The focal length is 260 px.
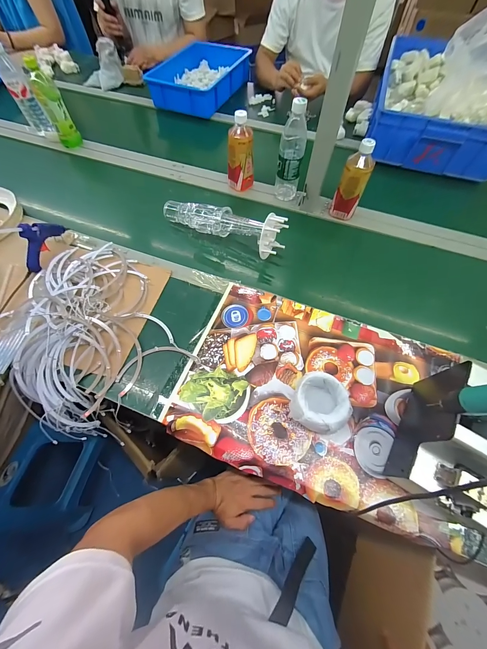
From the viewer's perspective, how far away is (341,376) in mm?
504

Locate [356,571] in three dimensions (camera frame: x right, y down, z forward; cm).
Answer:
(24.4, 53.4, 55.6)

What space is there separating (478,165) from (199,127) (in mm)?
986

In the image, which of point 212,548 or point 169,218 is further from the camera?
point 169,218

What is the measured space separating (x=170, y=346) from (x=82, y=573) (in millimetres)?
342

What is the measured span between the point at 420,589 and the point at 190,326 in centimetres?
66.6

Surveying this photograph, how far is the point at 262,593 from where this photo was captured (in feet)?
1.367

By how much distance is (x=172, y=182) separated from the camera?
0.807 metres

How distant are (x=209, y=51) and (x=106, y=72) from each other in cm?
44.9

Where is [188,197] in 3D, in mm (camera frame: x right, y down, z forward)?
(-174, -401, 807)

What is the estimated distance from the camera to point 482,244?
2.223 feet

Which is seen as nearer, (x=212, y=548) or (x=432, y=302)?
(x=212, y=548)

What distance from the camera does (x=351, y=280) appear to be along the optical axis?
0.778 metres

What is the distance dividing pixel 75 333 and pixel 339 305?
0.718 meters

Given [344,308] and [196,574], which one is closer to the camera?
[196,574]

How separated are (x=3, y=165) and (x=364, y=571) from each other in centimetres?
209.7

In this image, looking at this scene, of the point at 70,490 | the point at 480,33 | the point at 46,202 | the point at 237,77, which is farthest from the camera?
the point at 46,202

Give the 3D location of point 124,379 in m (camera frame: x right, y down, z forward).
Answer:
(-0.232, 0.107, 0.501)

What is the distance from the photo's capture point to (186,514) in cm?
43.7

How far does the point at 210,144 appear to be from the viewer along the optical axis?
1.112 m

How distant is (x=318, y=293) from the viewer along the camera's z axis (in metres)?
0.832

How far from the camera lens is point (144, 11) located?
107.8 centimetres

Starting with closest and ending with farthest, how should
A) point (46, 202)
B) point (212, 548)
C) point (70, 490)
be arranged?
point (212, 548) → point (70, 490) → point (46, 202)
